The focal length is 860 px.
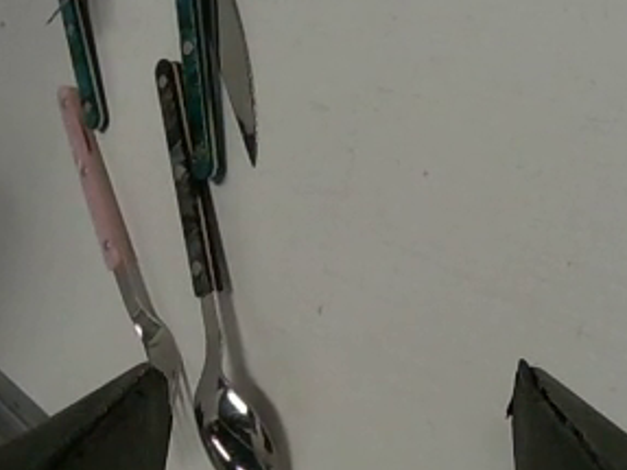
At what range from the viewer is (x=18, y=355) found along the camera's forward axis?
0.533 meters

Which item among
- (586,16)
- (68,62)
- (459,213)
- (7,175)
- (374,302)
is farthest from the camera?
(7,175)

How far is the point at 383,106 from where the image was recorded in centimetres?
31.5

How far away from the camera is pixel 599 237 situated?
0.248 metres

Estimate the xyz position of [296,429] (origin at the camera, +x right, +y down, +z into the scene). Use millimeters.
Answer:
(-7, 79, 343)

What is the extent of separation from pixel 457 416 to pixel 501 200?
74 millimetres

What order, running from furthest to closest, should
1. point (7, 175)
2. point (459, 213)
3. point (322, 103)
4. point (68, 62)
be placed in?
1. point (7, 175)
2. point (68, 62)
3. point (322, 103)
4. point (459, 213)

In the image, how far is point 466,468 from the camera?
0.921ft

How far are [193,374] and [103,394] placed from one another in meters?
0.272

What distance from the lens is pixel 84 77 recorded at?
46.0 cm

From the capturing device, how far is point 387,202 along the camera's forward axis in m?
0.311

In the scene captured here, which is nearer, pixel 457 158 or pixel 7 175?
pixel 457 158

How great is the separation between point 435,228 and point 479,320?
36mm

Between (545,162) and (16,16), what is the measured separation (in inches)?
15.36

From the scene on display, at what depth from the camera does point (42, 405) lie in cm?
50.7

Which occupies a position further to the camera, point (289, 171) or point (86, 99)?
point (86, 99)

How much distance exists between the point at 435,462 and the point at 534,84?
5.15 inches

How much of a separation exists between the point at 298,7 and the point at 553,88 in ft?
0.418

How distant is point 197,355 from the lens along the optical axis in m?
0.394

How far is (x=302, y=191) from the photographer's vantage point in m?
0.346

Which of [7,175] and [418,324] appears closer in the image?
[418,324]

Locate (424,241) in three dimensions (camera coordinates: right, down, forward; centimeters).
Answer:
(3.9, 0.2, 29.8)

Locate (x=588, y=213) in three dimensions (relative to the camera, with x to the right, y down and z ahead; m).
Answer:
(0.082, -0.007, 0.251)
